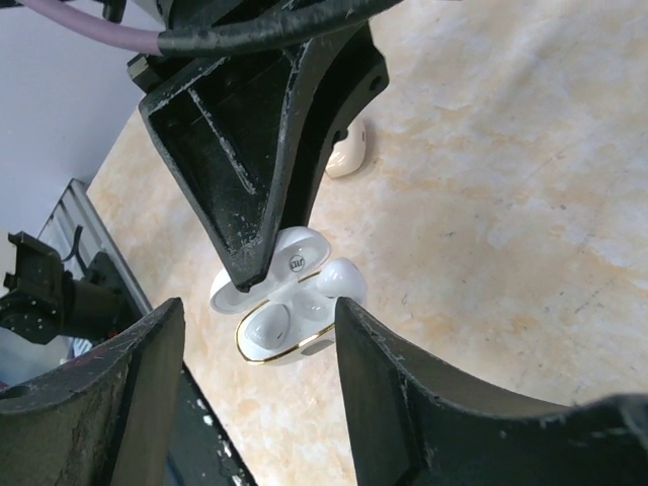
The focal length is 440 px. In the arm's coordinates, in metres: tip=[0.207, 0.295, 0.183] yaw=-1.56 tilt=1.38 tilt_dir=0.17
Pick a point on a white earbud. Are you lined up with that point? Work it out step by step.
White earbud: at (266, 331)
Spot straight below the gripper: (301, 322)
Error right in the image ~ -0.012 m
Error up in the image ~ -0.003 m
Image right, in the arm's axes = (cos(yaw), sin(yaw)) = (cos(-1.56), sin(-1.56)) = (0.011, -1.000)
Image up, in the arm's axes = (-sin(yaw), cos(yaw)) = (1.000, 0.011)
Move = error right * image right + error up * image up = -0.012 * (0.011, -1.000) + (-0.003) * (1.000, 0.011) = (-0.003, 0.012) m
Goal = tip + move = (0.207, 0.295) + (-0.003, 0.012) = (0.204, 0.307) m
Length of the move = sqrt((-0.003)**2 + 0.012**2) = 0.012 m
Lined up (within 0.02 m)? 0.012 < 0.02, so yes
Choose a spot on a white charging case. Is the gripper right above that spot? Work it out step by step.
White charging case: at (299, 291)
Spot straight below the gripper: (301, 322)
Error right in the image ~ 0.002 m
Error up in the image ~ 0.011 m
Image right, in the arm's axes = (cos(yaw), sin(yaw)) = (cos(-1.56), sin(-1.56)) = (0.011, -1.000)
Image up, in the arm's axes = (-sin(yaw), cos(yaw)) = (1.000, 0.011)
Move = error right * image right + error up * image up = 0.002 * (0.011, -1.000) + 0.011 * (1.000, 0.011) = (0.011, -0.002) m
Goal = tip + move = (0.207, 0.295) + (0.011, -0.002) = (0.218, 0.293) m
Length of the move = sqrt(0.011**2 + (-0.002)**2) = 0.011 m
Lined up (within 0.02 m)? 0.011 < 0.02, so yes
